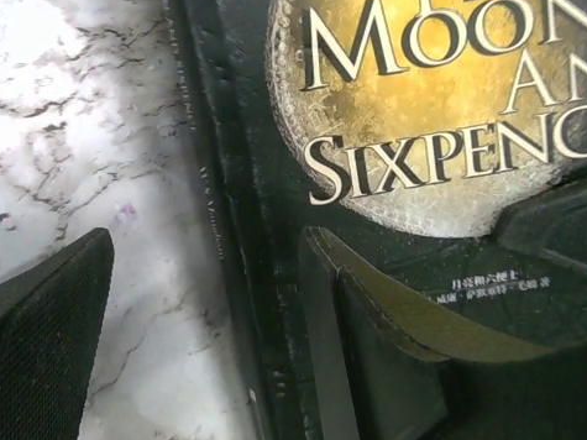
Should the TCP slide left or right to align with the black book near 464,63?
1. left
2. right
2.
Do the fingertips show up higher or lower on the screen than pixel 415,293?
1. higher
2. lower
1.
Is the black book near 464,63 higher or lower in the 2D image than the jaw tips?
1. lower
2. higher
2.
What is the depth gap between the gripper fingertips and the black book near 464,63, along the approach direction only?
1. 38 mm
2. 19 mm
1.
